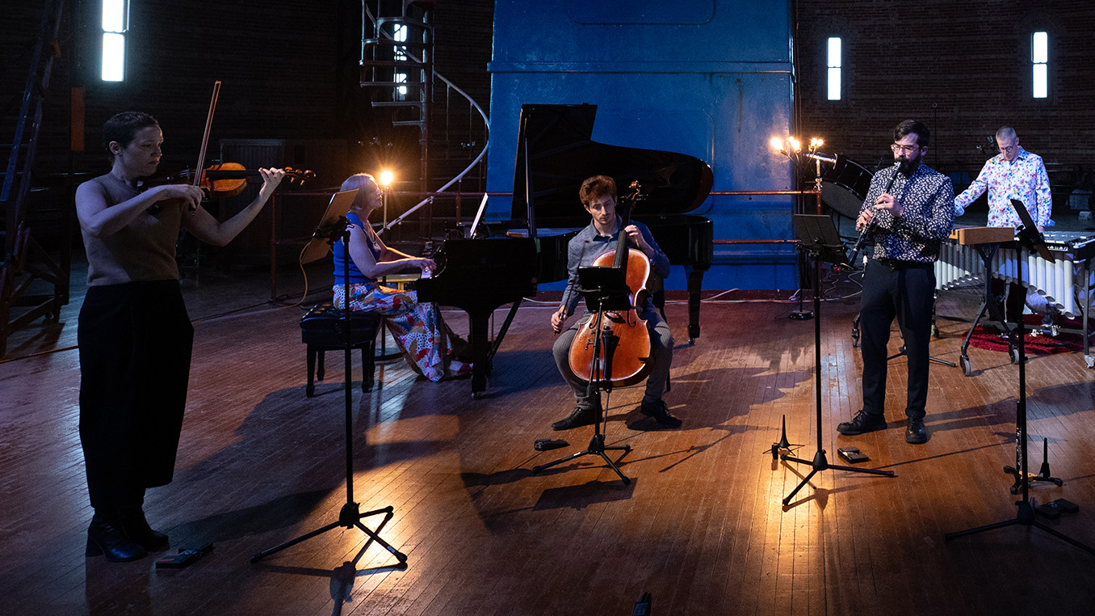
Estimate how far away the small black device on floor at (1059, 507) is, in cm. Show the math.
Edges: (1037, 513), (1076, 504)
True span ≈ 15.5 cm
Span in the image = √((1076 − 1037)² + (513 − 504)²) = 40 px
Focal length ≈ 910 px
Depth = focal length × true span ÷ span in the image = 910 × 15.5 ÷ 40 = 352.6 cm
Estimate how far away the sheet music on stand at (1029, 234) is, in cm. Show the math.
Edges: (1011, 198), (1052, 262)
True span ≈ 27.8 cm
Span in the image = √((1052 − 1011)² + (262 − 198)²) = 76 px
Depth = focal length × true span ÷ span in the image = 910 × 27.8 ÷ 76 = 332.9 cm
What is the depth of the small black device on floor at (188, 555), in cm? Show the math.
Edges: (158, 568), (211, 542)
True span ≈ 20.2 cm
Span in the image = √((211 − 158)² + (568 − 542)²) = 59 px
Depth = focal length × true span ÷ span in the image = 910 × 20.2 ÷ 59 = 311.6 cm
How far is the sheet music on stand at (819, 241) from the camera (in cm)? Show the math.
Edges: (797, 243), (844, 244)
True span ≈ 24.5 cm
Span in the image = √((844 − 797)² + (244 − 243)²) = 47 px
Depth = focal length × true span ÷ span in the image = 910 × 24.5 ÷ 47 = 474.4 cm
